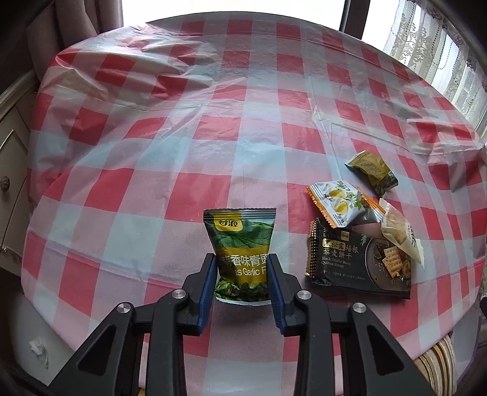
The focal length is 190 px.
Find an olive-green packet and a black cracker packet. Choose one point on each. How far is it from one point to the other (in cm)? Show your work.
Olive-green packet: pixel (240, 234), depth: about 12.0 cm
Black cracker packet: pixel (345, 260), depth: about 13.4 cm
Gap across the image: about 9.1 cm
Depth gap = 13.4 - 12.0 = 1.4 cm
Straight-line distance = sqrt(gap across the image^2 + depth gap^2) = sqrt(9.1^2 + 1.4^2) = 9.2 cm
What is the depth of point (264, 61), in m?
0.29
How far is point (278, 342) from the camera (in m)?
0.12
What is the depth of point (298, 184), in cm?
18.8
